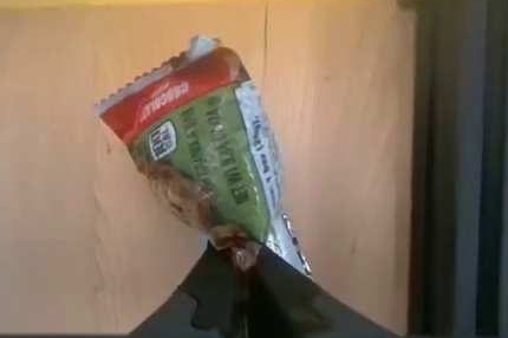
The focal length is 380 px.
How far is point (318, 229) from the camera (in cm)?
11.6
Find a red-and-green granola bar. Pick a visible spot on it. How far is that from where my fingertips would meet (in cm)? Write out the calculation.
Where the fingertips would meet: pixel (234, 266), depth ≈ 10.9 cm
Red-and-green granola bar: pixel (204, 145), depth ≈ 8.9 cm
Forward = object depth − fingertip depth = 8.9 − 10.9 = -2.0 cm
Right of the fingertips ≈ -0.9 cm
Down from the fingertips ≈ -3.1 cm
Straight-line distance = √(forward² + right² + down²) = √((-2.0)² + (-0.9)² + (-3.1)²) = 3.8 cm
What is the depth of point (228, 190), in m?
0.090
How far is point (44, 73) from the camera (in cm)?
11.5
